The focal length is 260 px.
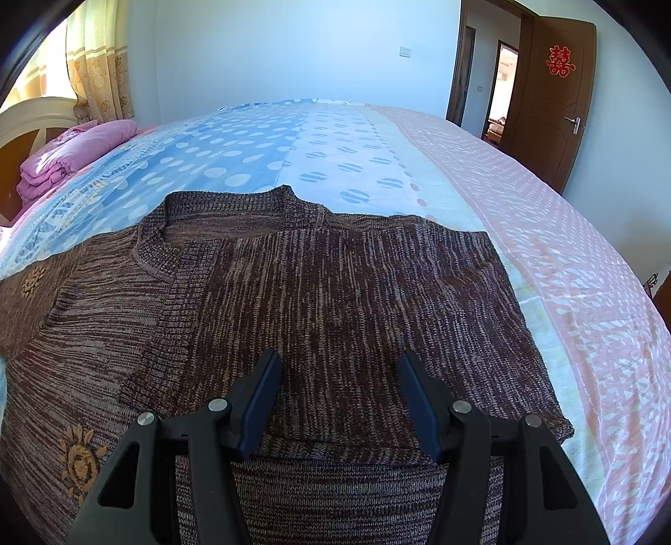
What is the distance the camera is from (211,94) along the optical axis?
56.09 inches

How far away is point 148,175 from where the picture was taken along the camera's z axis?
330mm

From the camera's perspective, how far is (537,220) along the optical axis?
0.259 meters

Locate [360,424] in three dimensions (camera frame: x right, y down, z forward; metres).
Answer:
(0.009, 0.057, 0.098)

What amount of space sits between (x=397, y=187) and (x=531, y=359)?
22.4 centimetres

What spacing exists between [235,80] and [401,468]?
227.7cm

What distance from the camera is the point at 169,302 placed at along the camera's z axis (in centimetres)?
13.3

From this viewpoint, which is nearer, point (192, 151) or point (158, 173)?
point (158, 173)

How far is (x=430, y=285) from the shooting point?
151 millimetres

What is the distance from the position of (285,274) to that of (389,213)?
127 millimetres

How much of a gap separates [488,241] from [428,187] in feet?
0.413

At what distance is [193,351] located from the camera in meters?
0.114

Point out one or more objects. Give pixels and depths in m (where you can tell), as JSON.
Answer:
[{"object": "brown knitted sweater", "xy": [336, 294], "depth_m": 0.143}, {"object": "brown door", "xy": [554, 97]}]

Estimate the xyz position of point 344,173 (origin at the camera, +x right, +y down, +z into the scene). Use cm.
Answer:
(0.7, -13.6, 28.3)

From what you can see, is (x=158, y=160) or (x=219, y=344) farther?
(x=158, y=160)

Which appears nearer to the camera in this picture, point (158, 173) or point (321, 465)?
point (321, 465)

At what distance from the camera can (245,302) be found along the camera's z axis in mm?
136

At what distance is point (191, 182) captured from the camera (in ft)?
0.899
